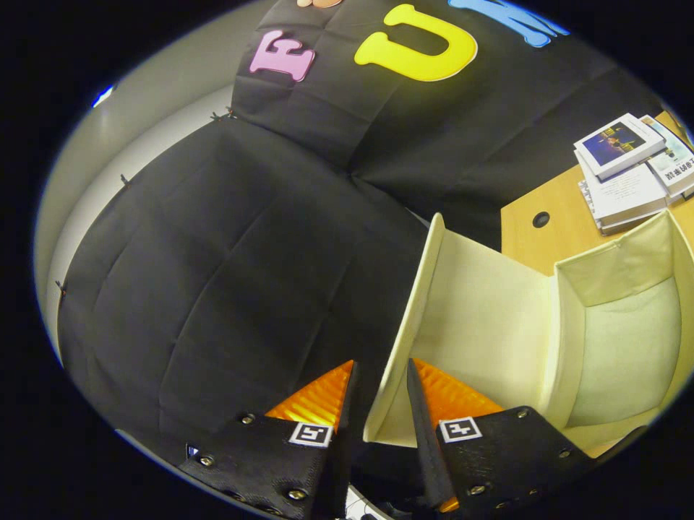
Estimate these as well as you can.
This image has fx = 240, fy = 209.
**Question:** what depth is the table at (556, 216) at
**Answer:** Somewhere near 413 mm.

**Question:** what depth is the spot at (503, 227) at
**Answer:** Somewhere near 624 mm.

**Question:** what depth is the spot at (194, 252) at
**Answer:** Somewhere near 591 mm.

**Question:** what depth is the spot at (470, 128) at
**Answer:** Somewhere near 524 mm.

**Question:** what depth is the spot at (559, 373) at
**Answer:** Somewhere near 141 mm.

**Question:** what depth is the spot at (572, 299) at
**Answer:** Somewhere near 195 mm.

